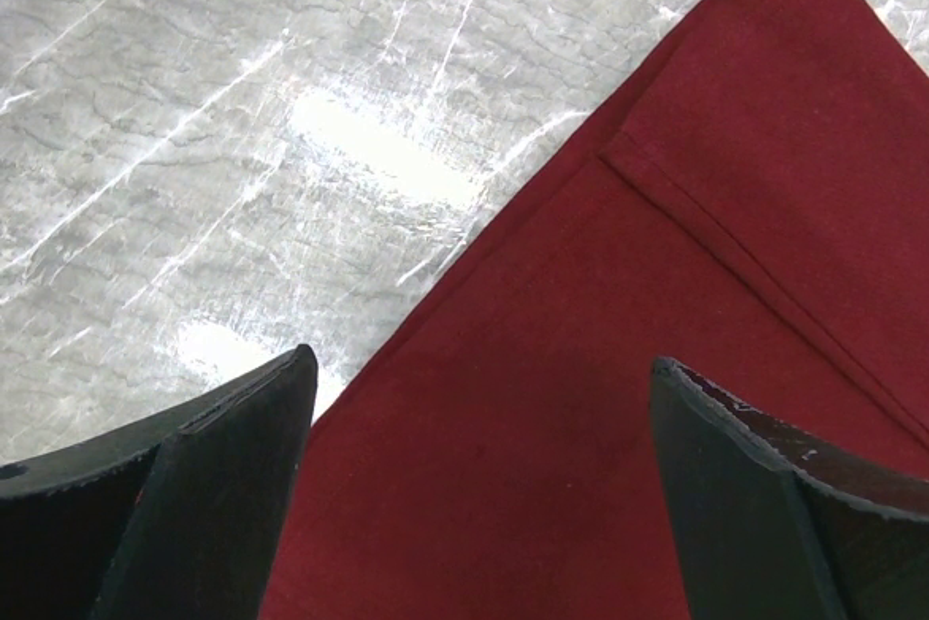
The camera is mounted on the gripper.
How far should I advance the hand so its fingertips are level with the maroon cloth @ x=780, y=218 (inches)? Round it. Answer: about 4 inches
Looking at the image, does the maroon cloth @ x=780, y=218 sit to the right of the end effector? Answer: yes
